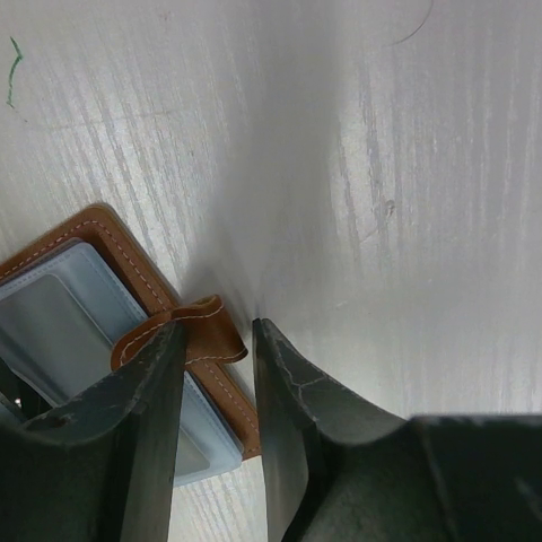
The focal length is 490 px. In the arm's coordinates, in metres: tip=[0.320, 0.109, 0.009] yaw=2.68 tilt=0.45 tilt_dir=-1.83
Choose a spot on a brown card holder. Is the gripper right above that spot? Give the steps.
Brown card holder: at (215, 344)
Spot straight below the gripper: (215, 327)
Gap right in the picture ≈ 0.000 m
Gap up in the picture ≈ -0.006 m
Picture right, in the arm's axes = (cos(yaw), sin(yaw)) = (cos(2.68), sin(2.68)) = (-0.895, 0.445)
Picture up, in the arm's axes = (-sin(yaw), cos(yaw)) = (-0.445, -0.895)
Move = gap right × picture right + gap up × picture up = 0.000 × (-0.895, 0.445) + (-0.006) × (-0.445, -0.895) = (0.003, 0.005) m
Goal = tip + move = (0.320, 0.109) + (0.003, 0.005) = (0.323, 0.114) m
Distance to move = √(0.003² + 0.005²) = 0.006 m
Lined up (within 0.02 m)? 0.006 < 0.02, so yes
